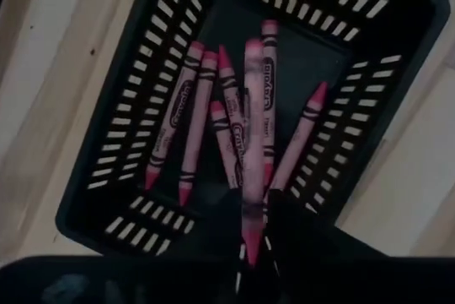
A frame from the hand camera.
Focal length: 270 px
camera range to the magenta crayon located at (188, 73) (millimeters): 155
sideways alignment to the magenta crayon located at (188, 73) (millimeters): left 37
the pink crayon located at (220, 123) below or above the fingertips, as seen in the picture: above
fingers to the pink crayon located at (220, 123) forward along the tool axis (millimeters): 59
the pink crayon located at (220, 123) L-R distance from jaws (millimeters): left 19
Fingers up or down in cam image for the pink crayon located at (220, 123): up
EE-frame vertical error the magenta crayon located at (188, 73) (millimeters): up 46
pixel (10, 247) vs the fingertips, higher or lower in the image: lower
